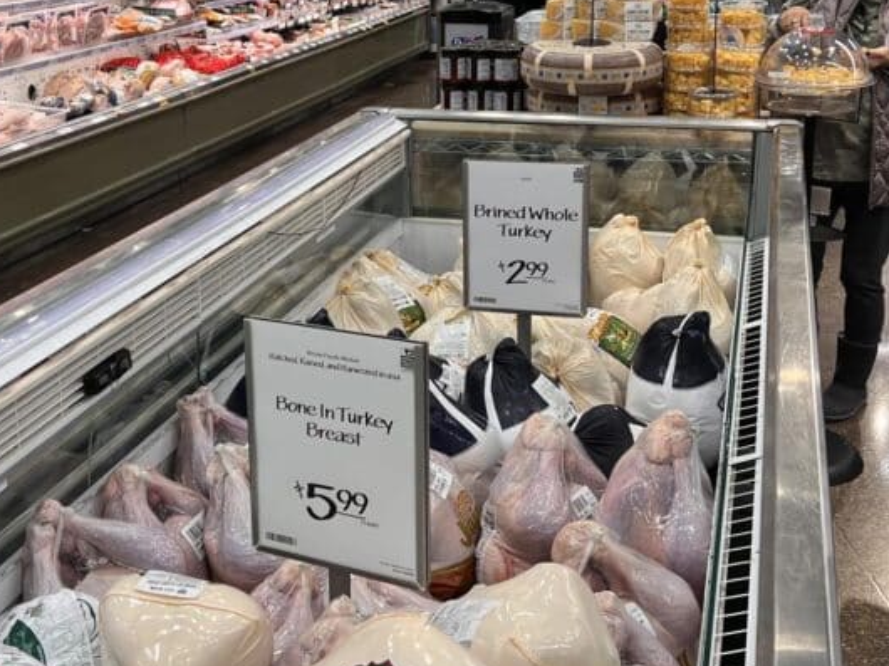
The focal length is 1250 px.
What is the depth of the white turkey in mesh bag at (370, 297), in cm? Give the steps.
Edges: (324, 309), (426, 309)
Physical span: about 19.9 cm
Span in pixels = 426 - 324 = 102 px
Distance = focal length * physical span / span in pixels = 1250 * 19.9 / 102 = 243.9 cm
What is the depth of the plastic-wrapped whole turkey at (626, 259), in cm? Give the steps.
Edges: (617, 214), (617, 292)
Physical span: about 16.8 cm
Span in pixels = 292 - 214 = 78 px
Distance = focal length * physical span / span in pixels = 1250 * 16.8 / 78 = 269.2 cm
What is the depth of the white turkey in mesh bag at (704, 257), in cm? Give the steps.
Edges: (688, 222), (729, 301)
Physical span: about 19.2 cm
Span in pixels = sqrt((729 - 688)^2 + (301 - 222)^2) = 89 px
Distance = focal length * physical span / span in pixels = 1250 * 19.2 / 89 = 269.7 cm
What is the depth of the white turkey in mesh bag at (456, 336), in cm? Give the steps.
Edges: (410, 336), (514, 317)
Physical span: about 20.0 cm
Span in pixels = sqrt((514 - 410)^2 + (336 - 317)^2) = 106 px
Distance = focal length * physical span / span in pixels = 1250 * 20.0 / 106 = 235.8 cm
